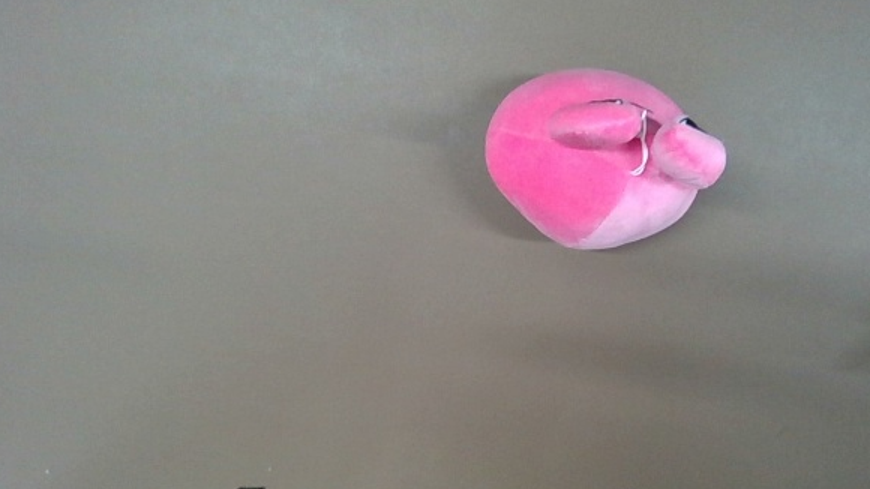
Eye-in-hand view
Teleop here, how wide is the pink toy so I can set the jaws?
about 0.166 meters
